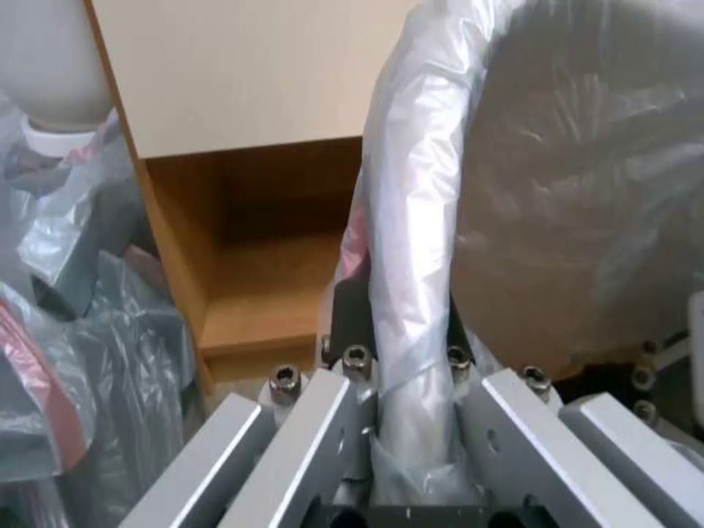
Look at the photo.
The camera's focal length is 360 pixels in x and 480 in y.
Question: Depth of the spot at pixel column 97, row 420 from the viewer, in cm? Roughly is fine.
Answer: approximately 33 centimetres

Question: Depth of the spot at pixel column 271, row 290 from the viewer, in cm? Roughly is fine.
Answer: approximately 54 centimetres

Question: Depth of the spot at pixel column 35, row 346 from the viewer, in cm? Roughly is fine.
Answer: approximately 28 centimetres

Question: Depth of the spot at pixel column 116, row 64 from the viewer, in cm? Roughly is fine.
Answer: approximately 30 centimetres

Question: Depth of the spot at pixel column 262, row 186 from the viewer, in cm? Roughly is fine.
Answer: approximately 70 centimetres

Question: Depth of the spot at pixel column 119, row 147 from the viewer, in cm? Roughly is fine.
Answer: approximately 47 centimetres

